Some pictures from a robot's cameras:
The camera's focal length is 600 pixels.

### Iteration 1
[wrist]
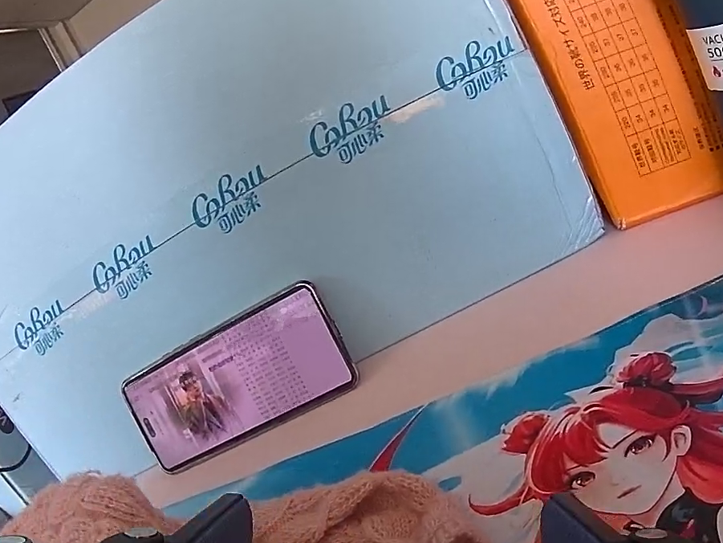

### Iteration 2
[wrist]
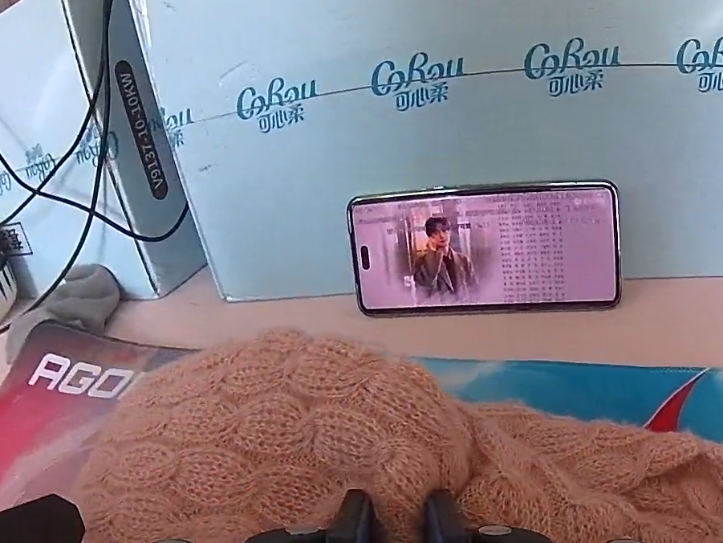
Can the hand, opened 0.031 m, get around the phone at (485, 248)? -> no
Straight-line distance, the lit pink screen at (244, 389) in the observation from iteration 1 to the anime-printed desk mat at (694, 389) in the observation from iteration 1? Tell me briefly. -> Best guess: 0.278 m.
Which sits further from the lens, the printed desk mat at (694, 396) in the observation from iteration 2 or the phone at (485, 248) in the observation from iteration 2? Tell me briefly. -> Probably the phone.
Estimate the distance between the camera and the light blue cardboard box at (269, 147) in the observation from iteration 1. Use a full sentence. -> The camera is 0.348 m from the light blue cardboard box at (269, 147) in the observation from iteration 1.
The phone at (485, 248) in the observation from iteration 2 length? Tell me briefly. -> I'd say 0.163 m.
